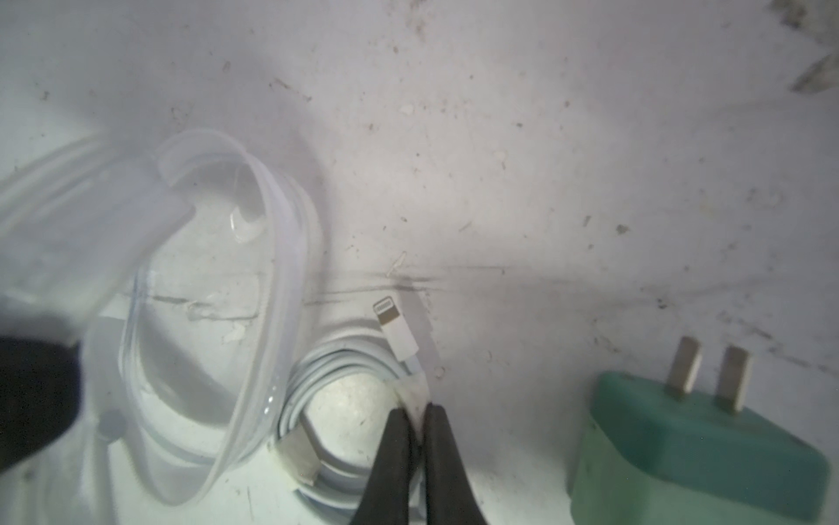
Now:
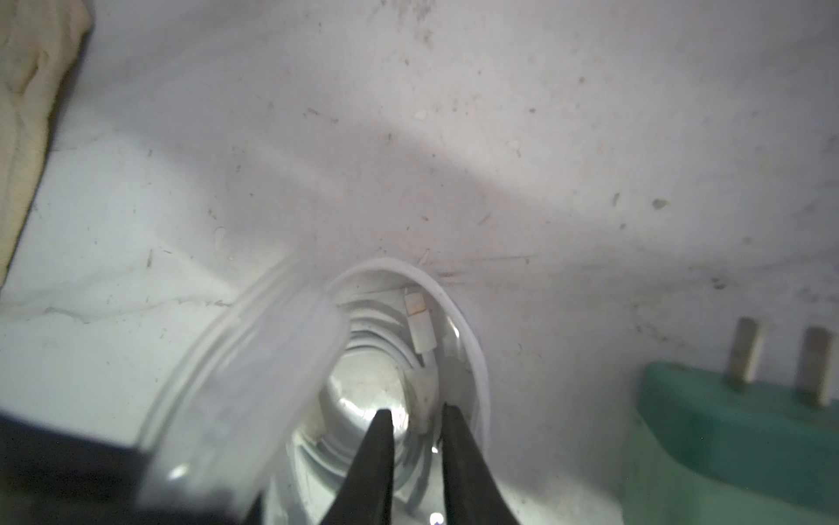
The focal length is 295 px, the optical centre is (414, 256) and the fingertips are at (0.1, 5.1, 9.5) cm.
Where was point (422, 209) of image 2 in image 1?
[402, 210]
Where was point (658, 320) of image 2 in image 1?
[612, 334]
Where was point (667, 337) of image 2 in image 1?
[618, 349]
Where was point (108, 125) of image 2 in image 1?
out of view
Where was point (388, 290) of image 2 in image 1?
[359, 291]
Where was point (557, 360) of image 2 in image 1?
[523, 367]
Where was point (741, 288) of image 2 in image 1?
[677, 308]
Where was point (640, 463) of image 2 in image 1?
[592, 463]
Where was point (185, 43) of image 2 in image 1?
out of view
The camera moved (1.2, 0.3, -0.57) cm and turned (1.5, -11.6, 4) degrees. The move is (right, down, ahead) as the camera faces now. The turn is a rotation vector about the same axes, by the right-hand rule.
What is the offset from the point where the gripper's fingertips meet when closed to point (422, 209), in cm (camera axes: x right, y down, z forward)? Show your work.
Same point in image 1: (402, 210)
Lens distortion: small
Without the rotation = (402, 210) rotated by (-1.5, 11.6, -4) degrees = (459, 216)
Disparity in x = 459 - 422 = 37 px
Pixels from centre = 459 - 414 = 45 px
Depth = (focal length · move right - pixels from centre · move ahead) / disparity = (295 · 1.2 - 45 · (-0.57)) / 37 = (354 - (-25.65)) / 37 = 379.65 / 37 = 10.3 cm
Right of the camera = (x - centre x) · depth / focal length = (422 - 414) · 10.3 / 295 = 0.3 cm
Down from the camera = (y - centre y) · depth / focal length = (209 - 256) · 10.3 / 295 = -1.6 cm
From the fingertips = (right, down, depth) - fingertips = (0.3, -1.6, 10.3) - (0.1, 5.1, 9.5) = (0.2, -6.7, 0.8) cm
Would closing now pinch that exact spot? no
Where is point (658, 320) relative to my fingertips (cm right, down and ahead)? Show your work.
Same point in image 1: (612, 334)
Lens distortion: small
Without the rotation = (612, 334) rotated by (-1.5, 11.6, -4) degrees = (723, 339)
Disparity in x = 723 - 658 = 65 px
Pixels from centre = 723 - 414 = 309 px
Depth = (focal length · move right - pixels from centre · move ahead) / disparity = (295 · 1.2 - 309 · (-0.57)) / 65 = (354 - (-176.13)) / 65 = 530.13 / 65 = 8.2 cm
Right of the camera = (x - centre x) · depth / focal length = (658 - 414) · 8.2 / 295 = 6.8 cm
Down from the camera = (y - centre y) · depth / focal length = (320 - 256) · 8.2 / 295 = 1.8 cm
From the fingertips = (right, down, depth) - fingertips = (6.8, 1.8, 8.2) - (0.1, 5.1, 9.5) = (6.7, -3.3, -1.3) cm
Would closing now pinch that exact spot? no
